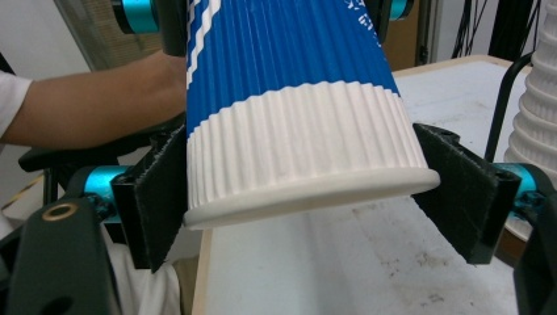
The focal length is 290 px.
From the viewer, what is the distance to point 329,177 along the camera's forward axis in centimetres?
6.1

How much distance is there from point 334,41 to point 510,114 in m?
0.416

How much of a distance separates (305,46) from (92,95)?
37.9cm

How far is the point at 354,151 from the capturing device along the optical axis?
64 millimetres

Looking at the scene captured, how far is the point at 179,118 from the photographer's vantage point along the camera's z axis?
16.53 inches

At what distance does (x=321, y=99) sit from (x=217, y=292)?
20.8 cm

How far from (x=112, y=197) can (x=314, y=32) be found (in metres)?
0.070

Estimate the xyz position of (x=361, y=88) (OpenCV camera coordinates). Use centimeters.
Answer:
(2.1, -1.7, 7.2)

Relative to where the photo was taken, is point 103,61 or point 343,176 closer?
point 343,176

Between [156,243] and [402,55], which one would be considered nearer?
[156,243]

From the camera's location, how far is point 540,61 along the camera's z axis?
165mm

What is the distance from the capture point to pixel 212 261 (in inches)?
9.97

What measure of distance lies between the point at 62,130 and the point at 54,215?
1.243 feet

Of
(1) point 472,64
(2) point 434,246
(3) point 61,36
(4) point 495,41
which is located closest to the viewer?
(2) point 434,246

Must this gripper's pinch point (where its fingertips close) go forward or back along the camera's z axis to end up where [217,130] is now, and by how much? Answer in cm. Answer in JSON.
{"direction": "back", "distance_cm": 4.1}

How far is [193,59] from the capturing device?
85 millimetres

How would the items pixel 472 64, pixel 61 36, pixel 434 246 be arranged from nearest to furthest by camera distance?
pixel 434 246
pixel 472 64
pixel 61 36

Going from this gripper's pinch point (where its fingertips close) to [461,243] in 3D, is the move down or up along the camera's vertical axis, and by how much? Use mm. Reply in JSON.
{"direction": "down", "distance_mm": 18}

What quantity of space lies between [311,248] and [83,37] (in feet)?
7.437

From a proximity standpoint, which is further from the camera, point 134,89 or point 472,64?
point 472,64

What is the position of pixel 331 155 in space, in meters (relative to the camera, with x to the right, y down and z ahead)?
(0.012, 0.000, 0.063)

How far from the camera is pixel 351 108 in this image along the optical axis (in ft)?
0.225

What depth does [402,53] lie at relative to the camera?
1874 millimetres

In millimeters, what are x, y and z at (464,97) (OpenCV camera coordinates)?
(284, -90, 433)

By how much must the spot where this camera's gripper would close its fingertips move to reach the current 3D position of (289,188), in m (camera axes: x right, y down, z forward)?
(-0.006, 0.000, -0.052)

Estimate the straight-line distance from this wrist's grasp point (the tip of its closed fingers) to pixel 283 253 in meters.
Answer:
0.154

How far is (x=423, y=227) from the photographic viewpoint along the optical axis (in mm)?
242
